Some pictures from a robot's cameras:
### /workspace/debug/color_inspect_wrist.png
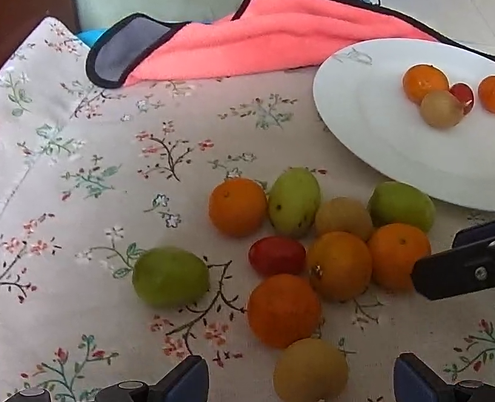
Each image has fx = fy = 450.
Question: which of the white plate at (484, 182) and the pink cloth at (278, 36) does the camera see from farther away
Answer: I think the pink cloth.

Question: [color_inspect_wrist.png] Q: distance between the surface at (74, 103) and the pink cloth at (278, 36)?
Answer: My estimate is 171 mm.

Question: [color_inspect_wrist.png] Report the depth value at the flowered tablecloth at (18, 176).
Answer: 282 mm from the camera.

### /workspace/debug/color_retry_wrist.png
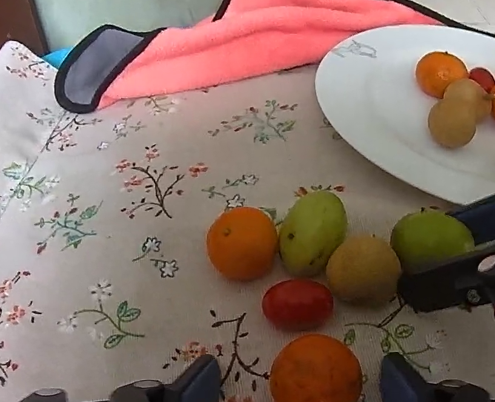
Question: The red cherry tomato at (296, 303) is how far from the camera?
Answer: 166 mm.

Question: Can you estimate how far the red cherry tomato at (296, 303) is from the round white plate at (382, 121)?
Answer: approx 133 mm

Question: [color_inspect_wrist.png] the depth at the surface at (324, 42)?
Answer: Somewhere near 358 mm.

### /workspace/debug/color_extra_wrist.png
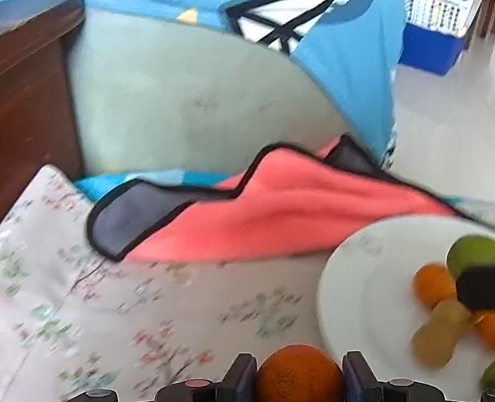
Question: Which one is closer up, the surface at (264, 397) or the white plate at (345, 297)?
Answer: Closer: the surface at (264, 397)

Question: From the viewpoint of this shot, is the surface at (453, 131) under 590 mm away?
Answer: no

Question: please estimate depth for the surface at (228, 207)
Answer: 333 mm or so.

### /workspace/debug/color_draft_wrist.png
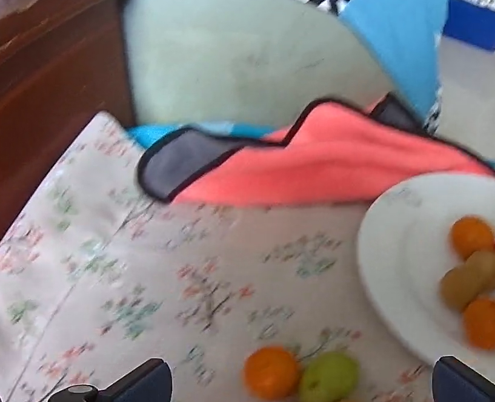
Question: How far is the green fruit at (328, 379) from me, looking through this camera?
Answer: The depth is 215 mm.

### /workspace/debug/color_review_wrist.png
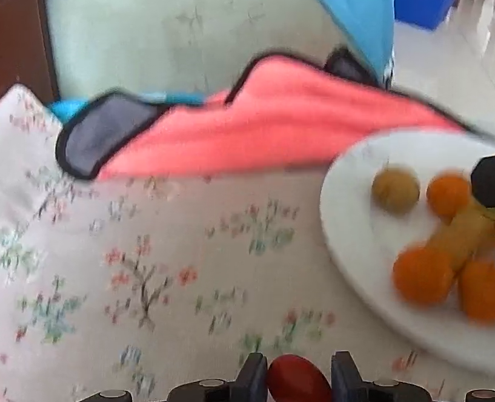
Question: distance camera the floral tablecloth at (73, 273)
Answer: Approximately 234 mm.

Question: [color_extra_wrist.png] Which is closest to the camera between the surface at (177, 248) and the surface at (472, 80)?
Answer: I'd say the surface at (177, 248).

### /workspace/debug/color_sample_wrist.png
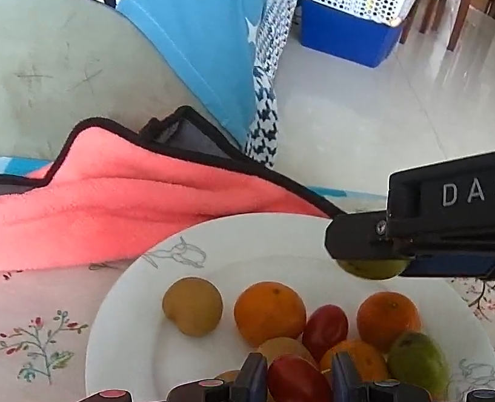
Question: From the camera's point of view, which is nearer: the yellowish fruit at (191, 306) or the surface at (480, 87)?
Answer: The yellowish fruit at (191, 306) is nearer.

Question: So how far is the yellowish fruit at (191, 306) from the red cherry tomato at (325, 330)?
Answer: Roughly 63 mm in a straight line.

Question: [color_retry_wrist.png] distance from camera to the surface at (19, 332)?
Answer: The surface at (19, 332) sits about 183 mm away.

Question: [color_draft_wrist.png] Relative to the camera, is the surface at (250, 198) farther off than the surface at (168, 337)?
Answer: yes

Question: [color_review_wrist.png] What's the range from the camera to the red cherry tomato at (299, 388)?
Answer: Looks like 128 mm.

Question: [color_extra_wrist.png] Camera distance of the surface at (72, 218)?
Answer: Maybe 365 mm.

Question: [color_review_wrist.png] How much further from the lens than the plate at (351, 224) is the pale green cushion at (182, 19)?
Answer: The pale green cushion at (182, 19) is farther by 124 mm.

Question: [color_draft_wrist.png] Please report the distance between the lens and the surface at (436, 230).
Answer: Estimated at 316 mm.

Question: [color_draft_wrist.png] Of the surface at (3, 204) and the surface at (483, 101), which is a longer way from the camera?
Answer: It would be the surface at (483, 101).

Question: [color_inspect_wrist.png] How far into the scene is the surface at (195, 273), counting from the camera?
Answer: Roughly 202 mm.

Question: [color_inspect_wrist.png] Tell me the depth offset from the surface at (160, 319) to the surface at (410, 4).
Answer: Around 1084 mm deeper.

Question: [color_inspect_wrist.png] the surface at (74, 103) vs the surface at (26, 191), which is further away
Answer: The surface at (74, 103) is the more distant one.

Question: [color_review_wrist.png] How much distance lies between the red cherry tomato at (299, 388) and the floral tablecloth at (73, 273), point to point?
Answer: Roughly 155 mm.

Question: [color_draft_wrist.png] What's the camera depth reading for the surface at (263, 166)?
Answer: Looks like 344 mm.

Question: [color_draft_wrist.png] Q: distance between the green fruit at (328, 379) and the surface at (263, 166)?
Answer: 177 mm or so.

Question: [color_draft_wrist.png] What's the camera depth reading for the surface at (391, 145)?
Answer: Estimated at 364 mm.

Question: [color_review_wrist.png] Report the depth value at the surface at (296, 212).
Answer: It's 275 mm away.

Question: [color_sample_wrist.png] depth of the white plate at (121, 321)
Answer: The camera is 205 mm from the white plate at (121, 321).

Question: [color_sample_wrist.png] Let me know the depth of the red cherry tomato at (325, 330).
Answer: Estimated at 203 mm.

